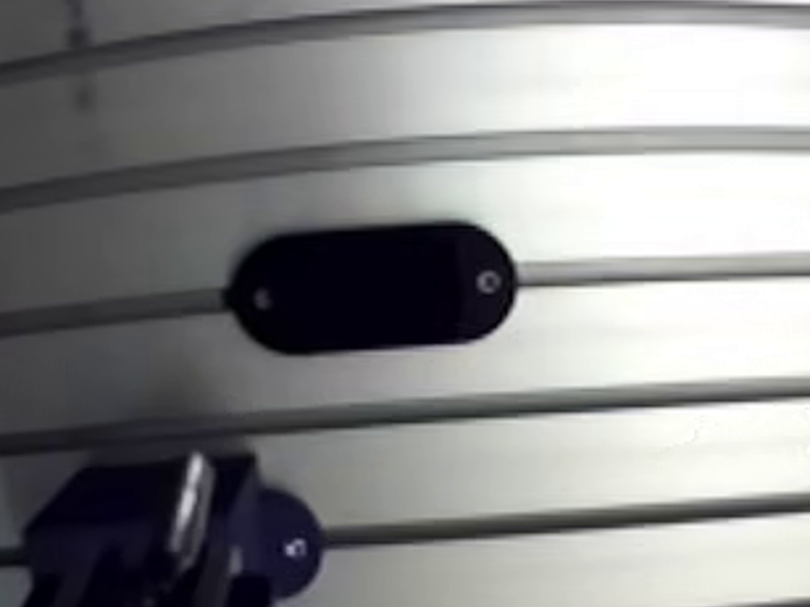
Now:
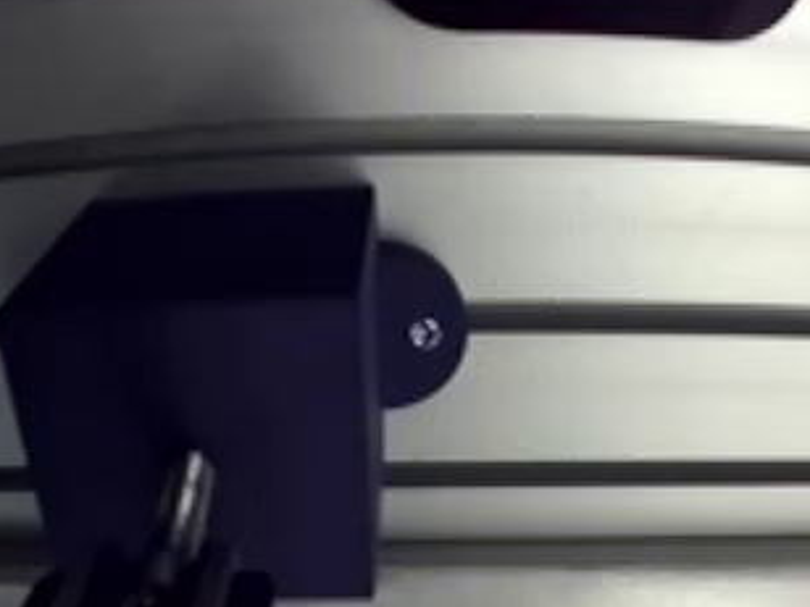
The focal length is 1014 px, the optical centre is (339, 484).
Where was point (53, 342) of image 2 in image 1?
[59, 555]
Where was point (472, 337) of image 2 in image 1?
[329, 550]
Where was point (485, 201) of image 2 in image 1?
[332, 460]
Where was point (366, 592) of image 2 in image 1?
out of view
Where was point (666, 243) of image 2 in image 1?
[457, 478]
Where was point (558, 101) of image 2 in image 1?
[373, 391]
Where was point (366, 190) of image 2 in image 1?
[252, 457]
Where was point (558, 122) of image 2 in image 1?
[377, 404]
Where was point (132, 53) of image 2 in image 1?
[103, 373]
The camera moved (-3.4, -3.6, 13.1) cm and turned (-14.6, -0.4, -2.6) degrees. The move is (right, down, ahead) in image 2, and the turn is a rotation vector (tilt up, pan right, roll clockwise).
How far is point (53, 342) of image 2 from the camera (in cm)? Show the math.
Match in image 1: (59, 555)
Lens distortion: too large to triangulate
Estimated depth ≈ 19.5 cm
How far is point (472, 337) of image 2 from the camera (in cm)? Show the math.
Match in image 1: (329, 550)
Lens distortion: small
Corrected for the turn = (329, 550) rotated by (14.6, 0.4, 2.6) degrees = (339, 289)
Disparity in x = 339 − 472 = -133 px
Pixels from centre = 339 − 339 = 0 px
Depth = (focal length × move right − pixels from centre × move ahead) ÷ disparity = (1014 × (-3.4) − 0 × 13.1) ÷ (-133) = (-3447.6 − 0) ÷ (-133) = -3447.6 ÷ (-133) = 25.9 cm
